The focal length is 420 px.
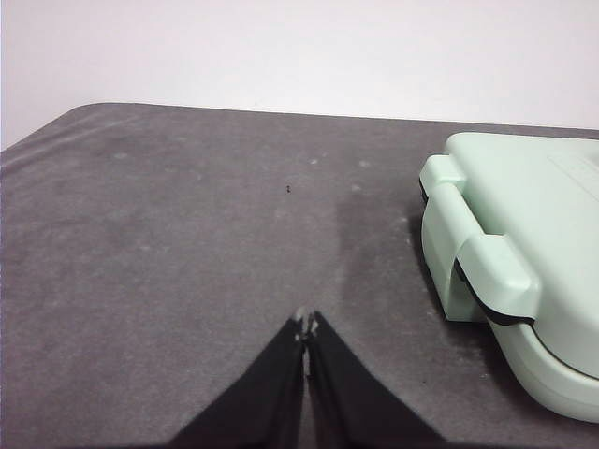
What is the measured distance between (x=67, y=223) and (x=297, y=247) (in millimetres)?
208

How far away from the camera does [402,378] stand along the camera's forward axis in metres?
0.258

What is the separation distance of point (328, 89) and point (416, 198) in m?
0.307

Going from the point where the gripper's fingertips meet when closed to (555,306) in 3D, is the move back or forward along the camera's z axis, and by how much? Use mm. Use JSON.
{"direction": "forward", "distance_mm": 71}

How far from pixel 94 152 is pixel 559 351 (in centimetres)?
51.6

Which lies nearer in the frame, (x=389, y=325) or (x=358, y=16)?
(x=389, y=325)

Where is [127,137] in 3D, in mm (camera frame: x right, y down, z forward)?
(-240, -118, 574)

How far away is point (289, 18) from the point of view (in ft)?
2.075

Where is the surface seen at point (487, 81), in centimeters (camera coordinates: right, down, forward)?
(28.7, -22.9, 68.1)

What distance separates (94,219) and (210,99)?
14.41 inches

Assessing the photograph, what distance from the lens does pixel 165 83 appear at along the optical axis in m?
0.684

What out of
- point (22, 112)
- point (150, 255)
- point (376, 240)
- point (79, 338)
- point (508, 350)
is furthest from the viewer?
point (22, 112)

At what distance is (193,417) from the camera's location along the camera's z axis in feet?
0.753

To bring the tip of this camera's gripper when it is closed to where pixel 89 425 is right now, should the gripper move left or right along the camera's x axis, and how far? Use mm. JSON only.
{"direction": "left", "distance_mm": 113}

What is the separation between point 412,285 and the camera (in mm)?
334

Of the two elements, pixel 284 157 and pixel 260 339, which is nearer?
pixel 260 339

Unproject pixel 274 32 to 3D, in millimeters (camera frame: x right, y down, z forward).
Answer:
(-48, -291, 643)

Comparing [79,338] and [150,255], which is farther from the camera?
[150,255]

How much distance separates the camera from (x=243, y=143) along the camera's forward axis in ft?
1.882

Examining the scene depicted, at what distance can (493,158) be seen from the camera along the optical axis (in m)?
0.336

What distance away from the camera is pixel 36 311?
0.291 meters

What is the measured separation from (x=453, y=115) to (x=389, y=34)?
0.565 feet

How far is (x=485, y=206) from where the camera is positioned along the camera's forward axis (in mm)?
289

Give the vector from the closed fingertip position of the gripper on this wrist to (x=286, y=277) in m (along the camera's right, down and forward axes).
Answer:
(-0.016, 0.014, 0.202)

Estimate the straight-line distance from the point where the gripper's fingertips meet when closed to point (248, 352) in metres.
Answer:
0.152

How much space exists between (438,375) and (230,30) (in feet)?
1.888

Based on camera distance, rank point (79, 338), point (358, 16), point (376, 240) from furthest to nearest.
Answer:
point (358, 16) → point (376, 240) → point (79, 338)
